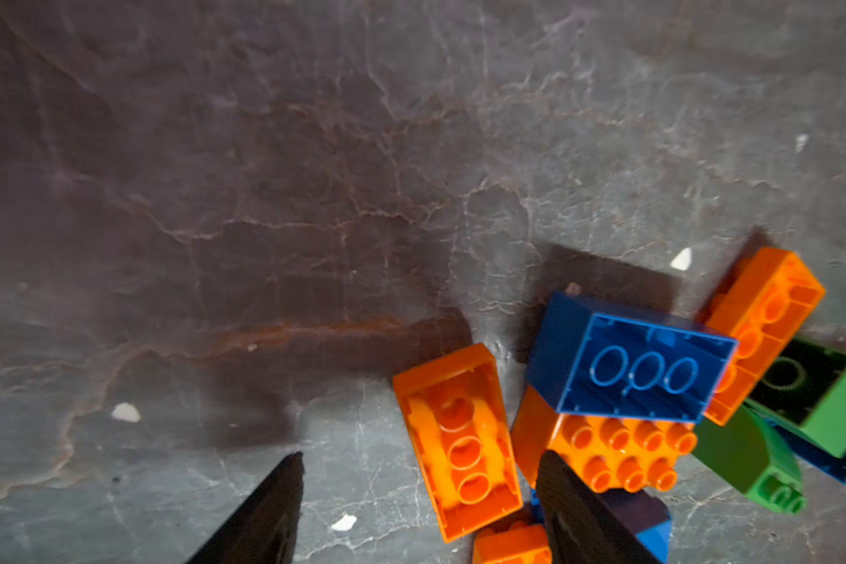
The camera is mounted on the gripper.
<question>For alignment with the orange lego @ (447, 392), what lateral step should the arm take (centimeters)? A rough figure will do.</question>
<answer>From here, 1 centimetre right.</answer>
<question>Should the hand be moved left or right to match up with the green brick @ (742, 449)?</question>
<answer>Going by the photo, right.</answer>
<question>What forward distance along the tool axis separates the fingertips from the green brick @ (742, 449) (centimeters)? A rough figure will do.</question>
<answer>Roughly 3 centimetres ahead of the tips.</answer>
<question>Which one, up or down in the camera frame, makes the tool point straight at the orange lego @ (447, 392)?</question>
<answer>In the picture, up.</answer>
<question>Does the end effector have to travel left to line up with the orange oblong brick @ (623, 452)? Return a boolean.</question>
<answer>False</answer>
